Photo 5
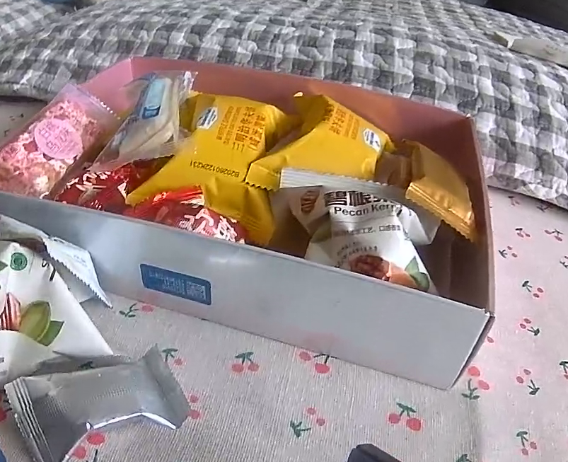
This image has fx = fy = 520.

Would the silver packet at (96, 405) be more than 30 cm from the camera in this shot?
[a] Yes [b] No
[b]
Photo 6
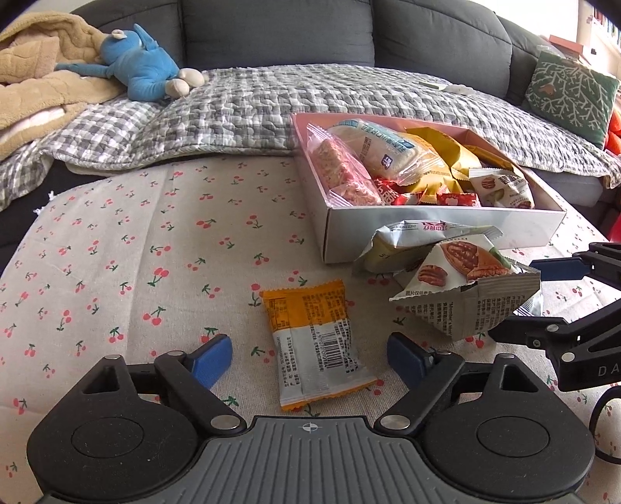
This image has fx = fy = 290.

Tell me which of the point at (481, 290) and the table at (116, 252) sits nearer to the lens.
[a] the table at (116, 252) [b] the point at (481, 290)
[b]
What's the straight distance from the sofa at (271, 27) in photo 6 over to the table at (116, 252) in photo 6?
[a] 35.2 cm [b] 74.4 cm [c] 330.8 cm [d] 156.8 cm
[b]
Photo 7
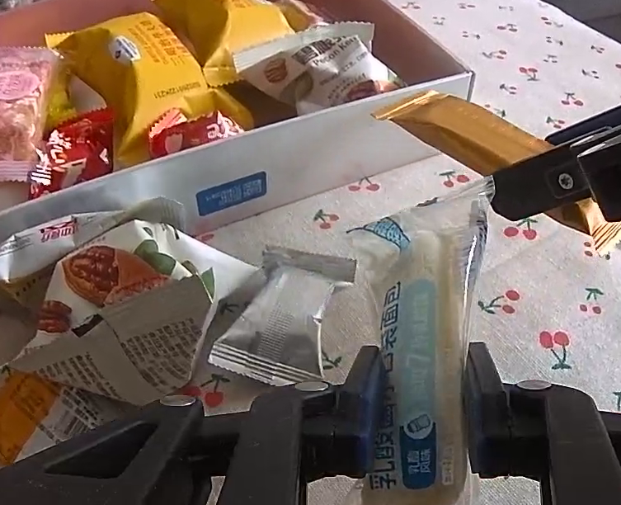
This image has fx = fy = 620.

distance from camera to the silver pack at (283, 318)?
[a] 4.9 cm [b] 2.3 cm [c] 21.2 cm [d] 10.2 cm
[c]
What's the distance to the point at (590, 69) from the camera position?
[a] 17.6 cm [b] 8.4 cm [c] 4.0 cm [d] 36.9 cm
[d]
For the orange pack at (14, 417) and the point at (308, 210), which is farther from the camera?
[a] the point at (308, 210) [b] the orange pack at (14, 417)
[a]
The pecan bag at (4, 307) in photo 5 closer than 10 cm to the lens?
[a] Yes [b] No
[b]
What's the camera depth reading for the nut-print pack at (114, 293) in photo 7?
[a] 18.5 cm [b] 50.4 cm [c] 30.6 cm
[a]
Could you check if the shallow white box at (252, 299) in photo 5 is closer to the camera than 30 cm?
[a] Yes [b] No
[a]
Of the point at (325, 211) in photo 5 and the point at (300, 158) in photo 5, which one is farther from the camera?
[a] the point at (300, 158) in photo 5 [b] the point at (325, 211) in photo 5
[a]
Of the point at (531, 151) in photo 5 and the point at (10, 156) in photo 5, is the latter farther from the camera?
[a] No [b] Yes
[a]
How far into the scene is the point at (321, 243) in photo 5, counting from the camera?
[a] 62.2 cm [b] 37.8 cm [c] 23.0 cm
[c]
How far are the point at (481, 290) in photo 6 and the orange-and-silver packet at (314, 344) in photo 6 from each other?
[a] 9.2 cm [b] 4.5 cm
[a]
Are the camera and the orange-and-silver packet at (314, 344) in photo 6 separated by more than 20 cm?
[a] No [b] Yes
[a]
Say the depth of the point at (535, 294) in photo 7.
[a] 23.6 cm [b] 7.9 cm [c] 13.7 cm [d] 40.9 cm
[a]
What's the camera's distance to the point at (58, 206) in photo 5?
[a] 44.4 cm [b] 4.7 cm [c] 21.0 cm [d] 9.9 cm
[c]
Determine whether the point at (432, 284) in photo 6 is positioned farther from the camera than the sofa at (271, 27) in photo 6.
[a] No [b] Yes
[a]
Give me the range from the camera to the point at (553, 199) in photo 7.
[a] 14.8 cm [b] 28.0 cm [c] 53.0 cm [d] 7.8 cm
[a]
